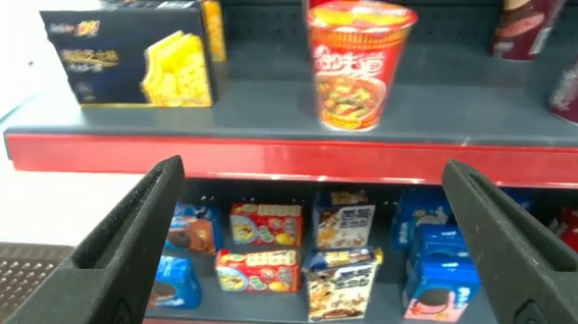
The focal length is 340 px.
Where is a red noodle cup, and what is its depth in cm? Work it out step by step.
Pixel: (523, 31)
Edge pixels: (500, 20), (548, 33)
Span in the image = sqrt((548 - 500)**2 + (33 - 20)**2) = 50 px
True span ~ 6.1 cm
Depth = focal length * true span / span in the image = 340 * 6.1 / 50 = 41.5 cm
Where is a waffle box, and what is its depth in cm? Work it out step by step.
Pixel: (130, 45)
Edge pixels: (57, 53), (209, 53)
Span in the image = 209 - 57 = 152 px
True span ~ 14.8 cm
Depth = focal length * true span / span in the image = 340 * 14.8 / 152 = 33.1 cm
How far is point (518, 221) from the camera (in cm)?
9.3
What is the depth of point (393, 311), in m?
0.58
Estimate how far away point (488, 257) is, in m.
0.10
